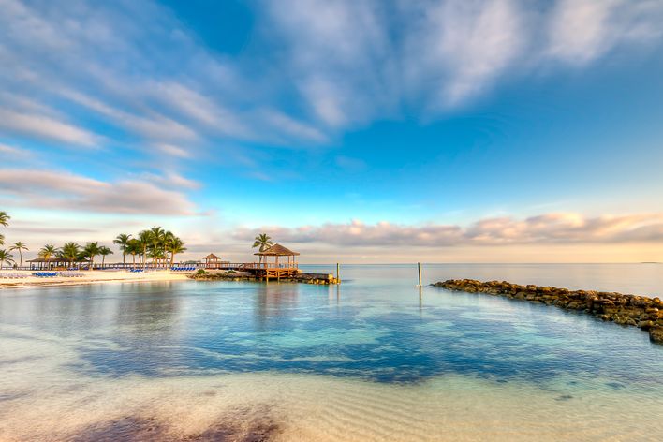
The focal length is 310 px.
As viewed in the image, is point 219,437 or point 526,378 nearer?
point 219,437

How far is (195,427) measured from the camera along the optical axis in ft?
23.7

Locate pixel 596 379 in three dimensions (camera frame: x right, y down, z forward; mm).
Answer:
(9330, 5578, 10977)

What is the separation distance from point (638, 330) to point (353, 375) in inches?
786

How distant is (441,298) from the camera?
121ft

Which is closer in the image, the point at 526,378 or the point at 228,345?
the point at 526,378

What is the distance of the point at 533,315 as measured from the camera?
25.2 metres

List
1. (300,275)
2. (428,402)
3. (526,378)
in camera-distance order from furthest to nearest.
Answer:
(300,275)
(526,378)
(428,402)

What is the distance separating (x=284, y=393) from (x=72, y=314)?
22.1 m

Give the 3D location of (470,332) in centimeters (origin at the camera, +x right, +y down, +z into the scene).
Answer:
(841, 677, 1889)

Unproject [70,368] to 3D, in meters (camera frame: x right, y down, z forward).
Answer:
(-9.60, 5.43, 11.49)

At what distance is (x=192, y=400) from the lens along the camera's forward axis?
346 inches

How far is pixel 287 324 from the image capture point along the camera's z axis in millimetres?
21047

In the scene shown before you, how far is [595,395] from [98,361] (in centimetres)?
1742

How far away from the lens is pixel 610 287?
1954 inches

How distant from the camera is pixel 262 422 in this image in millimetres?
7539

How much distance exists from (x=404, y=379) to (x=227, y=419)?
19.8ft

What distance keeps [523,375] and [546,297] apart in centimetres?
2690

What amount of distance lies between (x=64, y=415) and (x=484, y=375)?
41.8 ft

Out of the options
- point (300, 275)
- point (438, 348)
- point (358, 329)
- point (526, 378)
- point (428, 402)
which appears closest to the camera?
point (428, 402)

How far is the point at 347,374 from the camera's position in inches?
449

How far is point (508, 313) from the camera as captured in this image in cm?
2627

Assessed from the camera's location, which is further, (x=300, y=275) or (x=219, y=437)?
(x=300, y=275)
